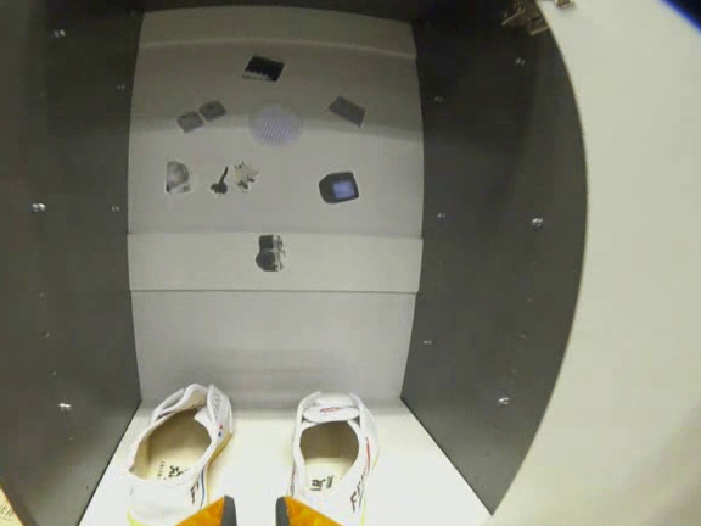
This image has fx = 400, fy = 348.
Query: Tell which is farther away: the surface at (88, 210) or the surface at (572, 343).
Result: That's the surface at (88, 210).
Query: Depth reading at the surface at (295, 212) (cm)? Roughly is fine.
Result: 47 cm, roughly.
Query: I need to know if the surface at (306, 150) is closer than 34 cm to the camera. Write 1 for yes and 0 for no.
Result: 0
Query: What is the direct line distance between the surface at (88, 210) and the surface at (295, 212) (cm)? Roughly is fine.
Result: That's roughly 24 cm.
